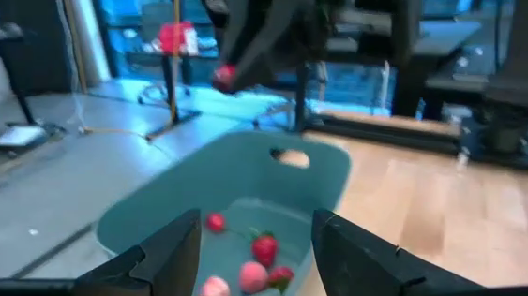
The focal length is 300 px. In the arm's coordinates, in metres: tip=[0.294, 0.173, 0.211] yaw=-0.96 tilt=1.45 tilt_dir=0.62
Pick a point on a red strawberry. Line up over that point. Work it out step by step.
Red strawberry: pixel (264, 247)
Spot straight below the gripper: below the picture
Gap right in the picture ~ 0.021 m
Gap up in the picture ~ 0.200 m
Picture right, in the arm's axes = (cos(yaw), sin(yaw)) = (cos(-0.96), sin(-0.96)) = (0.574, -0.819)
Picture up, in the arm's axes = (-sin(yaw), cos(yaw)) = (0.819, 0.574)
Move = gap right * picture right + gap up * picture up = 0.021 * (0.574, -0.819) + 0.200 * (0.819, 0.574) = (0.176, 0.098) m
Goal = tip + move = (0.294, 0.173) + (0.176, 0.098) = (0.470, 0.271) m
Distance to move = sqrt(0.176**2 + 0.098**2) = 0.201 m
Lined up before moving (within 0.02 m)? 0.201 >= 0.02, so no
